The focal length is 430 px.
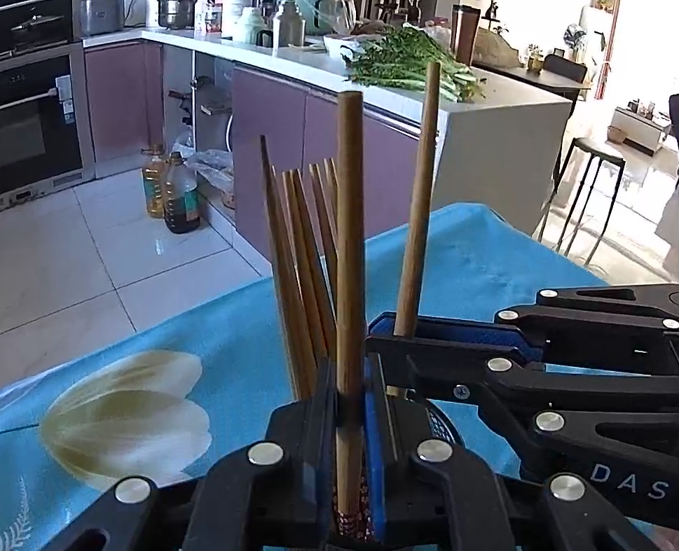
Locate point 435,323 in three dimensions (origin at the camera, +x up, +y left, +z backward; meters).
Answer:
(-0.016, -0.032, -0.142)

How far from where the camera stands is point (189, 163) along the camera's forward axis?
1.677 meters

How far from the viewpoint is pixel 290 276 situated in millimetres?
185

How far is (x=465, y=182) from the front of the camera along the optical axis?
838mm

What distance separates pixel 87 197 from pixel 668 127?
5.384m

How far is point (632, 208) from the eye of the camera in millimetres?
3053

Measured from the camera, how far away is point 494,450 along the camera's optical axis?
281 mm

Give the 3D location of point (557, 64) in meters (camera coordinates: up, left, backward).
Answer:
(1.338, -1.390, -2.259)

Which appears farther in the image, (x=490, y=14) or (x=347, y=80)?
(x=490, y=14)

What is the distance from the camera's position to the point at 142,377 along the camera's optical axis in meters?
0.290

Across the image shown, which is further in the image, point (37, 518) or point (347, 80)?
point (347, 80)

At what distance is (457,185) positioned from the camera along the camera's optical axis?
0.821 meters

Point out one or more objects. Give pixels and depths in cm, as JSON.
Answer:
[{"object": "upright brown chopstick", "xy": [349, 241], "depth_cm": 10.7}, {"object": "blue flower-print cloth", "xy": [62, 472], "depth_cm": 22.3}]

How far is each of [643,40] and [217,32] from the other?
5.427 meters

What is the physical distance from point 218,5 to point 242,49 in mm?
667

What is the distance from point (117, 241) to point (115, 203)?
0.354m

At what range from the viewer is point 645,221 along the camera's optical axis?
2898 millimetres

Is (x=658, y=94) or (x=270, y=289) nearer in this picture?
(x=270, y=289)
